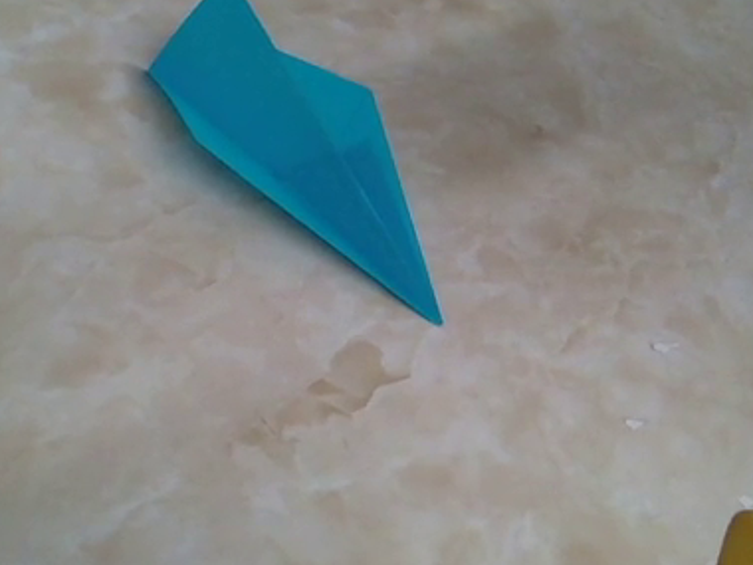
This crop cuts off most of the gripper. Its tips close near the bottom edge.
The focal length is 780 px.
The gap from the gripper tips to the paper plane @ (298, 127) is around 29.2cm.
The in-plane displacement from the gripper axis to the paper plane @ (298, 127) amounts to 1.4cm left and 3.3cm down.
